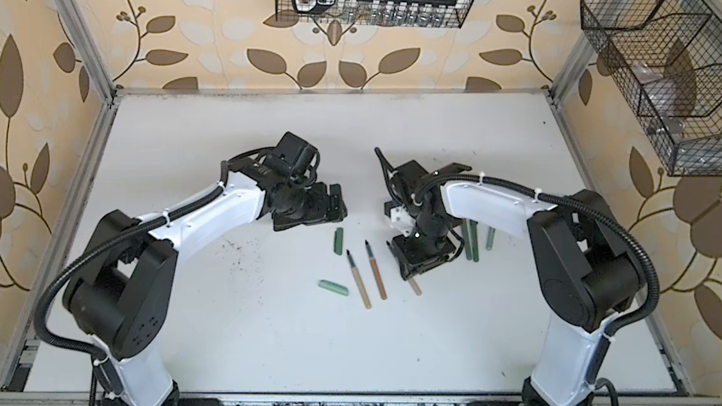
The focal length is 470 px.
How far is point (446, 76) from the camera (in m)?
1.238
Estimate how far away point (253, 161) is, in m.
0.687
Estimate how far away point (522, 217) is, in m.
0.557
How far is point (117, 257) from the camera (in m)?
0.530
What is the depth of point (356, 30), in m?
1.132
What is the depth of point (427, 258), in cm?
82.7
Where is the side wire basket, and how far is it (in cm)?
(715, 95), 74.5 cm
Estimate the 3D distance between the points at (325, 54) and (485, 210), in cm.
66.9
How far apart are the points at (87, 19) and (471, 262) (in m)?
1.016
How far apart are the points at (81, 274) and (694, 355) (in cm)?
100.7
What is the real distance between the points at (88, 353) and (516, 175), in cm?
91.5
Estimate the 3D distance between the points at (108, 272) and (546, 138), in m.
1.034
